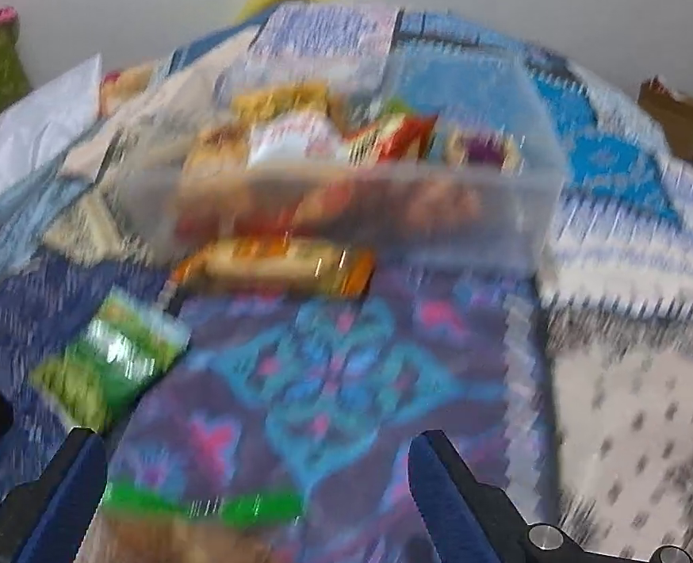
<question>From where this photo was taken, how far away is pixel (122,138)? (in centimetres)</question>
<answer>The camera is 41.5 centimetres from pixel (122,138).</answer>
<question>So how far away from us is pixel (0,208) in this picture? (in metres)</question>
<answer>It's 0.422 metres away.</answer>
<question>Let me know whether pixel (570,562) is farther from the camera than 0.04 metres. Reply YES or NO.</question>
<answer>YES</answer>
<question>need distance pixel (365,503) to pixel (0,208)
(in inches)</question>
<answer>approx 18.8 inches</answer>
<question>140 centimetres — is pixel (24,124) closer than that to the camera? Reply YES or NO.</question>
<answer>YES</answer>
